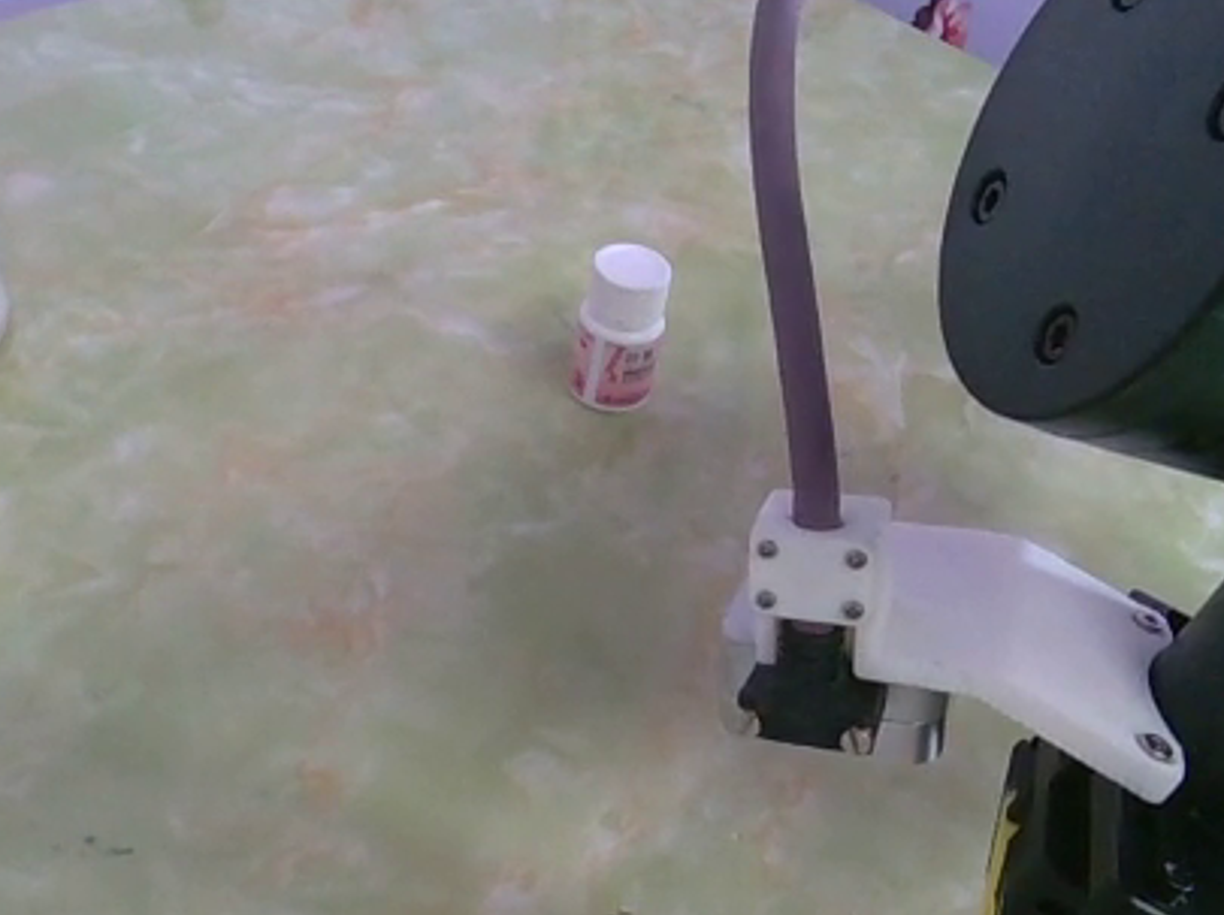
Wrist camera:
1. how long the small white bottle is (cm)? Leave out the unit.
5.4
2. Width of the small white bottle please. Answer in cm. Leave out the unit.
2.9
